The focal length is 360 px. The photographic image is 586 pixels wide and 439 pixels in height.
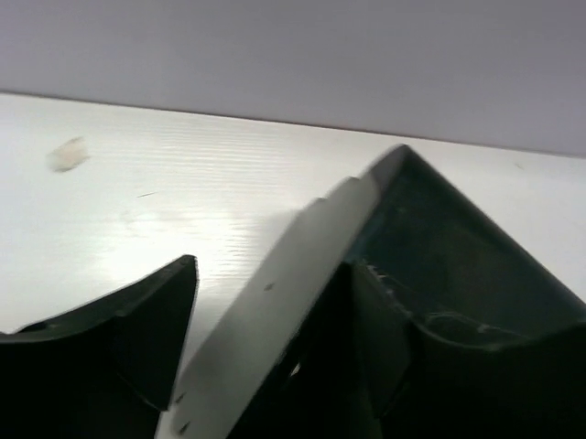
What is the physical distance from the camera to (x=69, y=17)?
221 millimetres

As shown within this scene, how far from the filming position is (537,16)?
0.234 m

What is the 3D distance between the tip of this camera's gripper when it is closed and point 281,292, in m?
0.055

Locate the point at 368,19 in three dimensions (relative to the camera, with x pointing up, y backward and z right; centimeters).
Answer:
(13.3, -23.3, 5.4)

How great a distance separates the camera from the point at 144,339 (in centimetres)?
9.3

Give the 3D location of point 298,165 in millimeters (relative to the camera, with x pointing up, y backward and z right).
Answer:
(57, -356, 12)

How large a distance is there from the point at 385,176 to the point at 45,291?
0.263 meters

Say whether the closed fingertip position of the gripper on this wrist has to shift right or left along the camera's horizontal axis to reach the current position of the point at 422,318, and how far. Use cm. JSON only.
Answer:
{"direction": "right", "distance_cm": 3.7}

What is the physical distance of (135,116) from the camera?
0.319 m

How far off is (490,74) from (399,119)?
0.091 meters

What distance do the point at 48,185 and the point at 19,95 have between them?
0.081 m

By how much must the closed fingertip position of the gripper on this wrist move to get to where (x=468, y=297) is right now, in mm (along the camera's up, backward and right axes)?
(-17, -10, 87)

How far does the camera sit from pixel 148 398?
0.315ft

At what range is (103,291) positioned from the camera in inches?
11.21

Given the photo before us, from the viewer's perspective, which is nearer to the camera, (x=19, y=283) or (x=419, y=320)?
(x=419, y=320)

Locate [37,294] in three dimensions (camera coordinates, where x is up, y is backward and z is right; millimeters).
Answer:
(-55, -271, -189)

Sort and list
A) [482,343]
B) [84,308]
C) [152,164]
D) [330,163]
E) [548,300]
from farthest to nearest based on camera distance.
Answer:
[330,163] → [152,164] → [548,300] → [84,308] → [482,343]

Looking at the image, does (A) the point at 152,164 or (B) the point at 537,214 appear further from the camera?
(B) the point at 537,214

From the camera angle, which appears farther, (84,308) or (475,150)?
(475,150)

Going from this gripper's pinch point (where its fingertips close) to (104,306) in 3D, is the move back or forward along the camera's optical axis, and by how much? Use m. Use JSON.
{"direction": "back", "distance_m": 0.060}

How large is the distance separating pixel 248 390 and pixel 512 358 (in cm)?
11.4

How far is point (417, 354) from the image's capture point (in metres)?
0.070

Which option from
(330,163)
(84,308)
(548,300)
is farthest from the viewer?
(330,163)

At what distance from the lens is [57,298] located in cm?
27.4

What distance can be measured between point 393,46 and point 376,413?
0.807ft

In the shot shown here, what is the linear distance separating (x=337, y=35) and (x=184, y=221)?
19.1 centimetres

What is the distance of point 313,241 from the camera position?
213 millimetres
